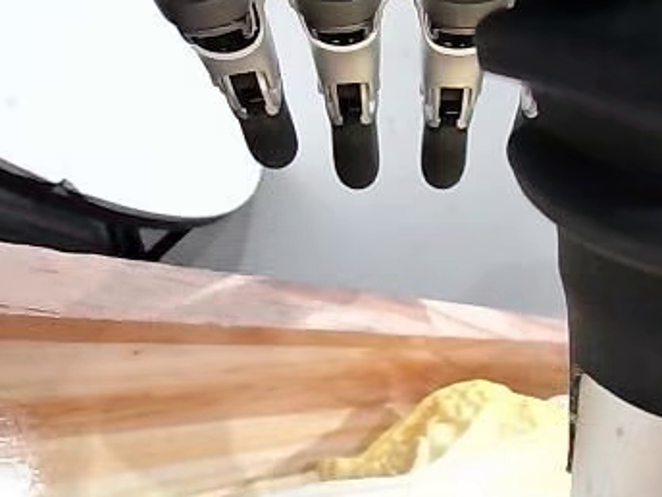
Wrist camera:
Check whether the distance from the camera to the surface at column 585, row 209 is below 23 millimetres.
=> no
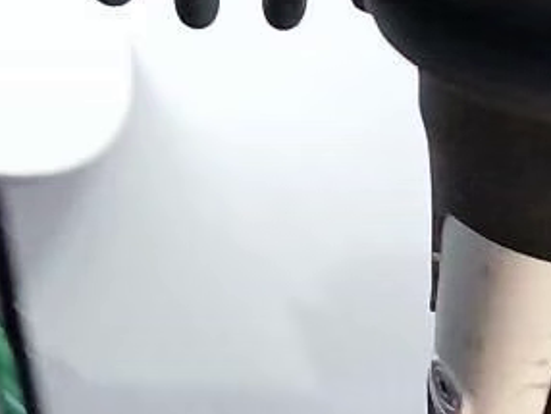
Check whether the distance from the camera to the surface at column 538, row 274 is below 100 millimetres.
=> yes
